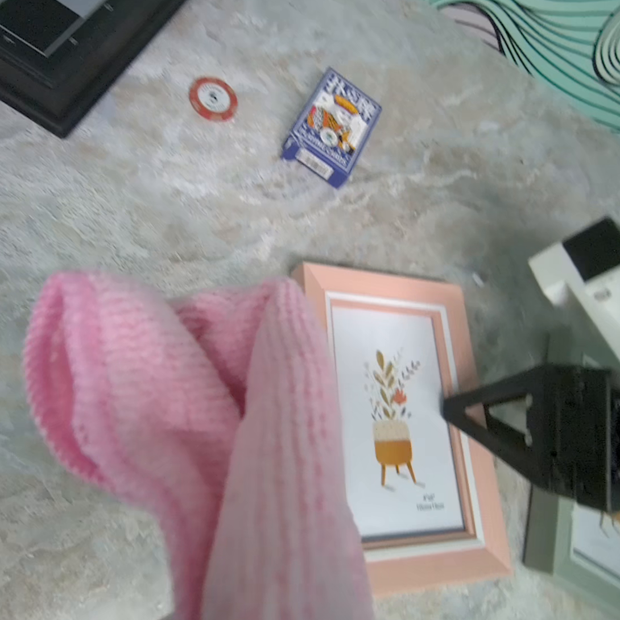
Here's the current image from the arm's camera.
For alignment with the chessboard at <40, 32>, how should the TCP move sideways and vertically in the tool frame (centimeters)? 13.5 centimetres left and 12.7 centimetres up
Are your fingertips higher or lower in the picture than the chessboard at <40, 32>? lower
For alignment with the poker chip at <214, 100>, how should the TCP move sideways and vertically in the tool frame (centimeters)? 3.3 centimetres left and 9.1 centimetres up
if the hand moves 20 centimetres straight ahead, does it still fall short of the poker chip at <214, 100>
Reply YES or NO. YES
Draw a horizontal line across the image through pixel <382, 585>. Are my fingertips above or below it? above
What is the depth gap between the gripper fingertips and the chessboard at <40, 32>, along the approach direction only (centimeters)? approx. 22.8 centimetres
